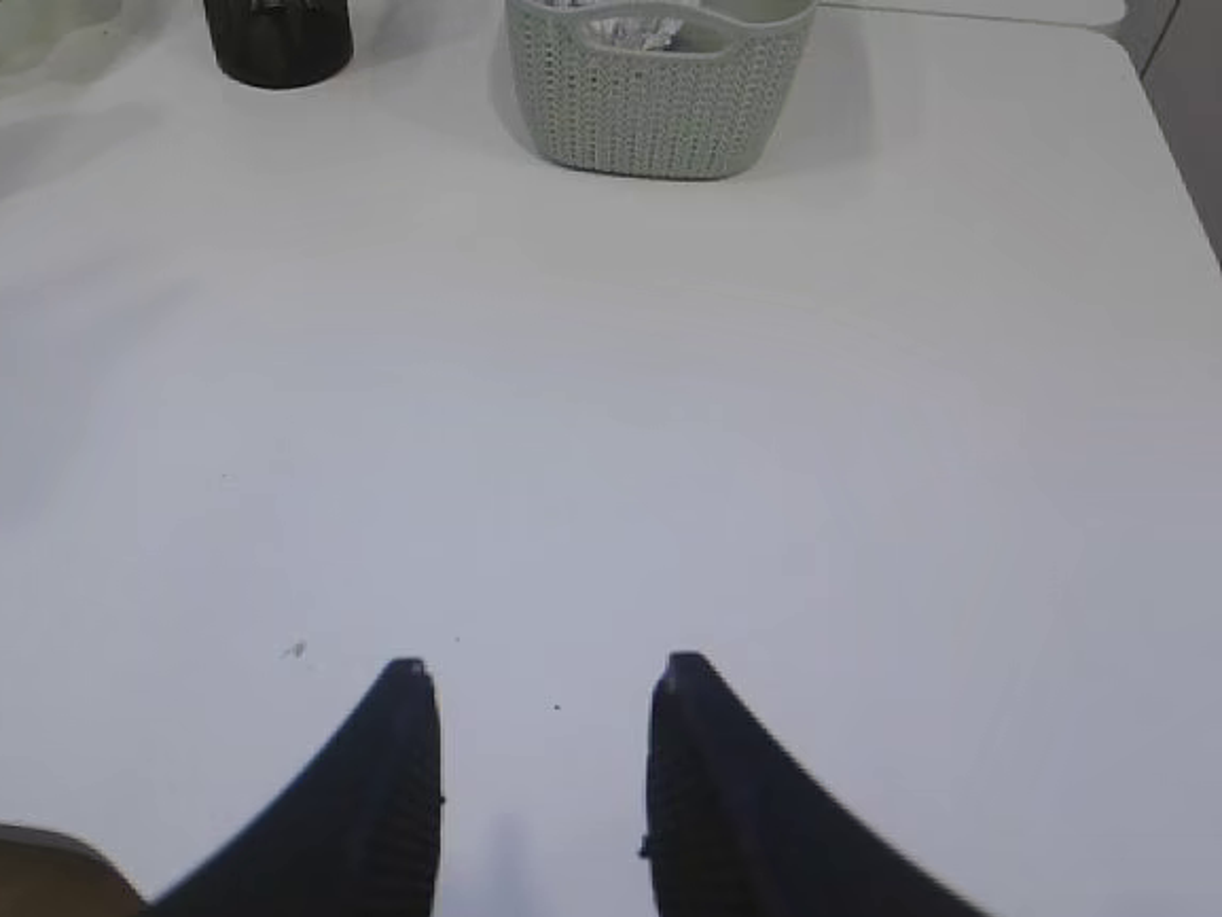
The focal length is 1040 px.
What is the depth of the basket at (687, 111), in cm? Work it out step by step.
Physical size: about 13.3 cm
Edges: (517, 90), (788, 90)
Size in pixels = 788 - 517 = 271 px
Depth = focal length * physical size / size in pixels = 1040 * 13.3 / 271 = 51.0 cm
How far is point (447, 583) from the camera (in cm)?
38.6
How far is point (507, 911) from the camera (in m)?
0.314
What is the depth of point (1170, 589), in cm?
38.9
